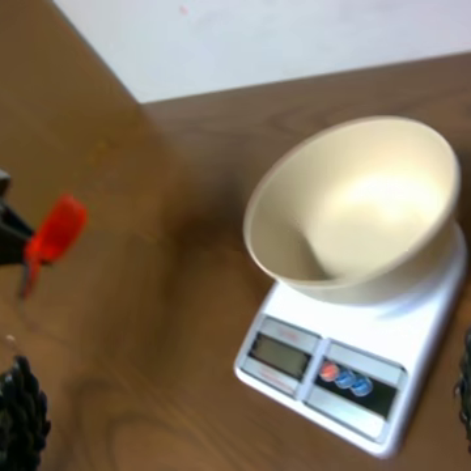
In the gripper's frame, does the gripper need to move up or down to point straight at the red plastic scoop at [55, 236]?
down
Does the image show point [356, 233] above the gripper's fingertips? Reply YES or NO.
YES.
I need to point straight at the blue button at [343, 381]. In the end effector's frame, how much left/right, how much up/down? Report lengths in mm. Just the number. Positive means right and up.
[+80, -166]
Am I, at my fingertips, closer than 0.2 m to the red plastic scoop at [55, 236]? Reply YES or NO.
NO.
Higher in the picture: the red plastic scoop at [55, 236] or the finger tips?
The red plastic scoop at [55, 236].
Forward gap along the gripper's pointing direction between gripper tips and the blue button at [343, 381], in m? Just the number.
0.176
